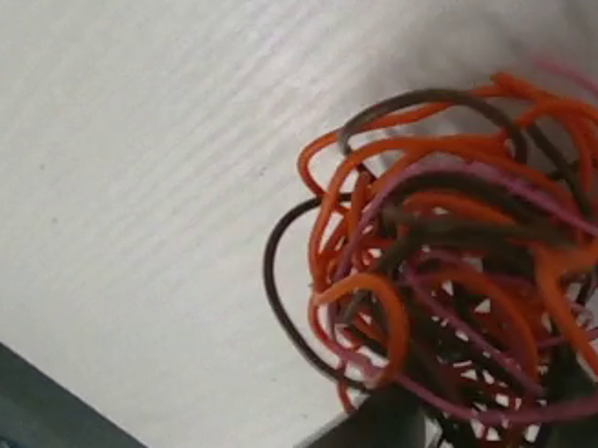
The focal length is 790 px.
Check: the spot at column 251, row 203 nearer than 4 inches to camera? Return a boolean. False
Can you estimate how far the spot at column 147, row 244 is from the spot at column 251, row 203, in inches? 1.4
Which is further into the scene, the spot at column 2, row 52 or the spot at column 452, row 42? spot at column 2, row 52
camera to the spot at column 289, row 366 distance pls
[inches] 8.1
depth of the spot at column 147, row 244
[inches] 7.8
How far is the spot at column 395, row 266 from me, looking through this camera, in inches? 4.6
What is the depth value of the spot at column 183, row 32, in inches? 5.9
